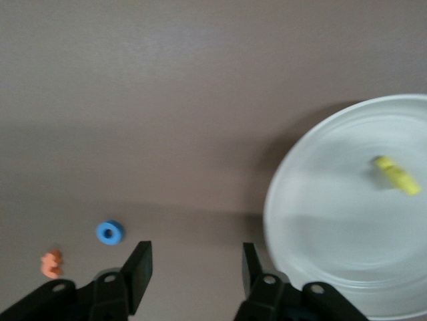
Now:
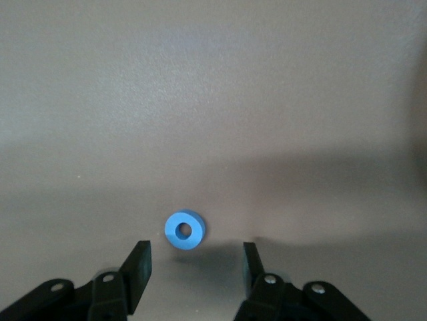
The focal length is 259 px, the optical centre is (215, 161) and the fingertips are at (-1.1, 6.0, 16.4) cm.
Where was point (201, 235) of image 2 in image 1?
[120, 236]
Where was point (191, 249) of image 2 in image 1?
[115, 244]
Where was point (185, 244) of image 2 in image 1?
[108, 241]
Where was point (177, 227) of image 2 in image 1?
[104, 230]
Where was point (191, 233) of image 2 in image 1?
[113, 235]
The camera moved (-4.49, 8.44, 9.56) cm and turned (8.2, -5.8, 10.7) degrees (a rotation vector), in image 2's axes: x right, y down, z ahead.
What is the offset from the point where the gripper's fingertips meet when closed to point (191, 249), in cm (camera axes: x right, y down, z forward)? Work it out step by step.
Same point in image 1: (115, 244)
Lens distortion: small
Corrected for the turn = (115, 244) rotated by (-8.2, 5.8, -10.7) degrees = (160, 299)
Shift in y = 299 - 249 = 50 px
Pixels from centre = 299 - 161 = 138 px
Depth = (focal length · move down - pixels from centre · move ahead) / shift = (259 · 8.44 - 138 · 9.56) / 50 = (2185.96 - 1319.28) / 50 = 866.68 / 50 = 17.3 cm
Right of the camera = (x - centre x) · depth / focal length = (191 - 215) · 17.3 / 259 = -1.6 cm
Down from the camera = (y - centre y) · depth / focal length = (249 - 161) · 17.3 / 259 = 5.9 cm
Offset = (right, down, depth) - fingertips = (-1.6, 5.9, 17.3) - (-1.1, 6.0, 16.4) = (-0.5, -0.1, 0.9) cm
If I closed now, would that point be between the fingertips? maybe
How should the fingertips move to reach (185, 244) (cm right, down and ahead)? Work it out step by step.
Same point in image 1: (108, 241)
Lens distortion: small
Corrected for the turn = (108, 241) rotated by (-8.2, 5.8, -10.7) degrees = (152, 297)
Shift in y = 297 - 244 = 53 px
Pixels from centre = 297 - 161 = 136 px
Depth = (focal length · move down - pixels from centre · move ahead) / shift = (259 · 8.44 - 136 · 9.56) / 53 = (2185.96 - 1300.16) / 53 = 885.8 / 53 = 16.7 cm
Right of the camera = (x - centre x) · depth / focal length = (185 - 215) · 16.7 / 259 = -1.9 cm
Down from the camera = (y - centre y) · depth / focal length = (244 - 161) · 16.7 / 259 = 5.4 cm
Offset = (right, down, depth) - fingertips = (-1.9, 5.4, 16.7) - (-1.1, 6.0, 16.4) = (-0.8, -0.6, 0.3) cm
If I closed now, would that point be between the fingertips? yes
